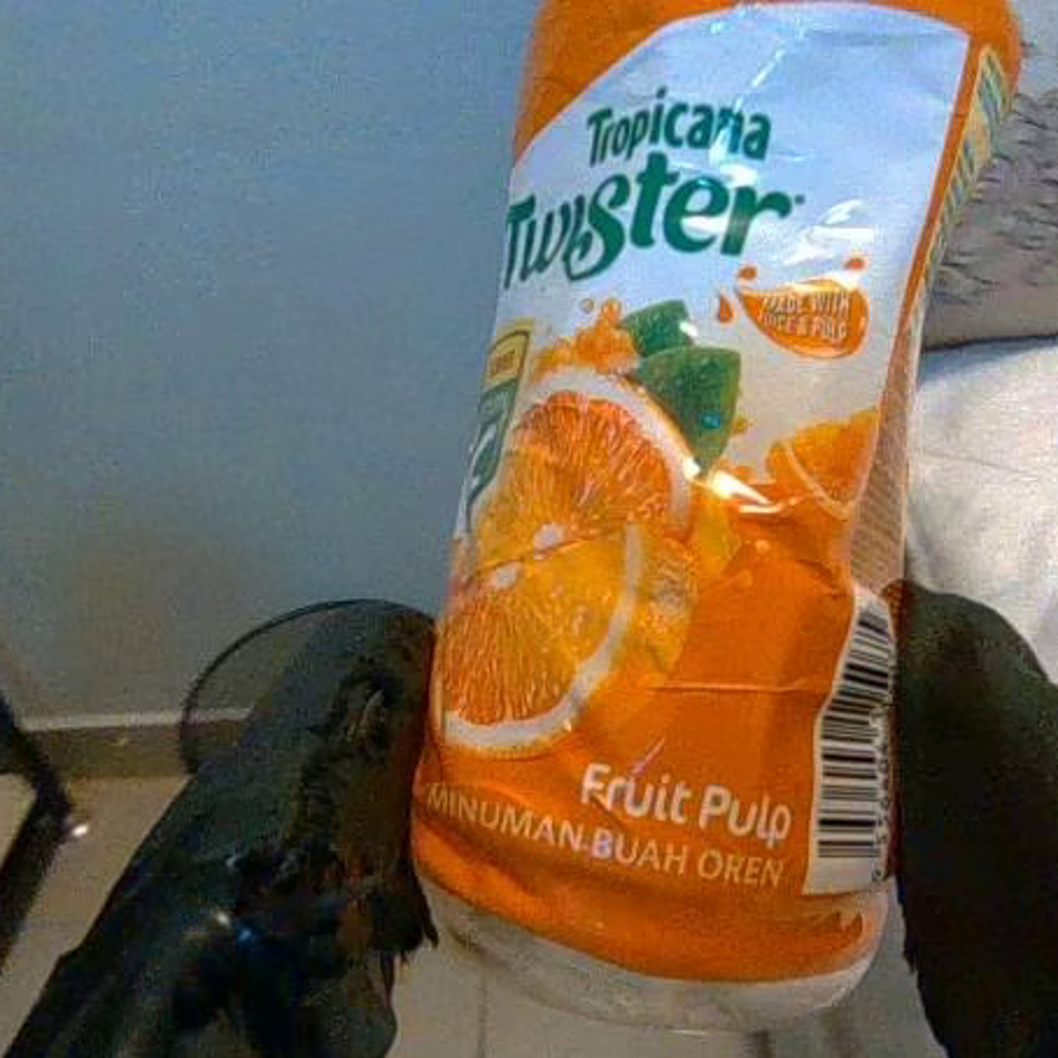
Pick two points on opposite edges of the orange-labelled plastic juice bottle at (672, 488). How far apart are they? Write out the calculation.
True span: about 4.0 cm
Edge pixels: (473, 457), (901, 524)
Span in the image = sqrt((901 - 473)^2 + (524 - 457)^2) = 433 px
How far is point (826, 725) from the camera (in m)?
0.076
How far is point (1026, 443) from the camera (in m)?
0.448
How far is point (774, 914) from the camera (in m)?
0.074
